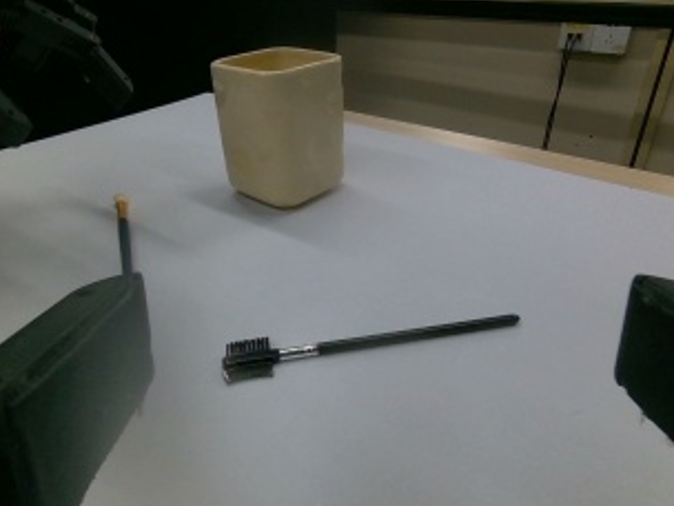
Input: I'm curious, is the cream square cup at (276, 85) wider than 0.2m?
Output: no
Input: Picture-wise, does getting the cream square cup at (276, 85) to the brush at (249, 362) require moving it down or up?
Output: down
